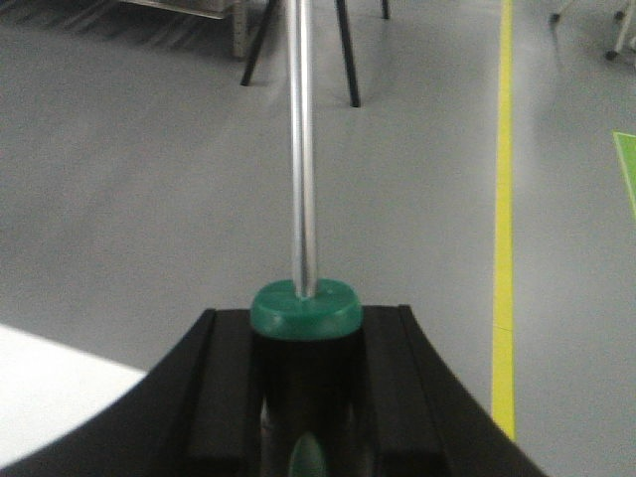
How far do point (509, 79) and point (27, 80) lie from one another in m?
2.299

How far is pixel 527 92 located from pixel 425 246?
1237 millimetres

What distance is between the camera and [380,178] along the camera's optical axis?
189.0cm

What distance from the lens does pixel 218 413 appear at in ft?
0.250

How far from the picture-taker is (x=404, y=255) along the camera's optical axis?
1.617 meters

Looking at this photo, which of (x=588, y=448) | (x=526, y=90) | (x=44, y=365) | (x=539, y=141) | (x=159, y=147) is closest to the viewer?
(x=44, y=365)

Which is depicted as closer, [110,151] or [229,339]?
[229,339]

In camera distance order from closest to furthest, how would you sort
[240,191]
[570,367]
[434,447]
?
1. [434,447]
2. [570,367]
3. [240,191]

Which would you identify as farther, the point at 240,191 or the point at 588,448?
the point at 240,191

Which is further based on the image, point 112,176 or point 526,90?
point 526,90

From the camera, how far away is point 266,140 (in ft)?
6.608

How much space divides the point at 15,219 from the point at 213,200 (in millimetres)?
639

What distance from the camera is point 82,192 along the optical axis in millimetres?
1728

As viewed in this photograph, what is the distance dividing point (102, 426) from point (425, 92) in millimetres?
2449

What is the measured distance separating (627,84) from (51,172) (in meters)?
2.719

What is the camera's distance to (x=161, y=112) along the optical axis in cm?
210.5

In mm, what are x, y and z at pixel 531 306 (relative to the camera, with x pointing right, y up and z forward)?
(685, -279, 1514)

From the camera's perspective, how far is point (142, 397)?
7.6 centimetres

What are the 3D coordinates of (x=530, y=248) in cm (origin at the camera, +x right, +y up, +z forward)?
(75.9, -11.4, 168.4)

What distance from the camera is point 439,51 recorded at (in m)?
2.670

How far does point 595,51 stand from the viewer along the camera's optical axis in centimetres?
277.2

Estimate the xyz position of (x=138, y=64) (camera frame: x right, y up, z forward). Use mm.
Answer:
(-818, 734, 2378)

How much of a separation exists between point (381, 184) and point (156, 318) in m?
0.948
